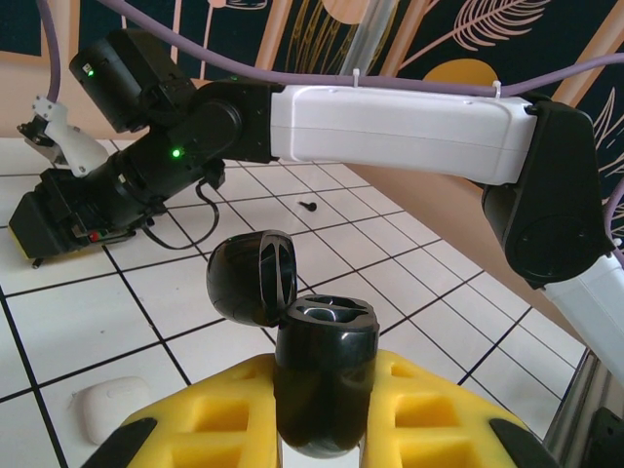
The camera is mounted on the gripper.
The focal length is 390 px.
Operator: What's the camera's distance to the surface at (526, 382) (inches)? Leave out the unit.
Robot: 19.7
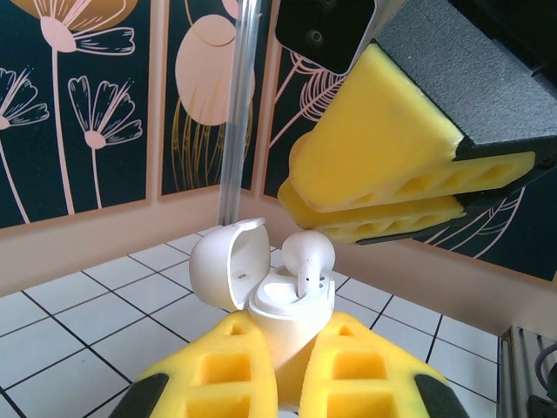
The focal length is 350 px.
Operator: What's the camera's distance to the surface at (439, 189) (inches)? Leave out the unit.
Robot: 3.6
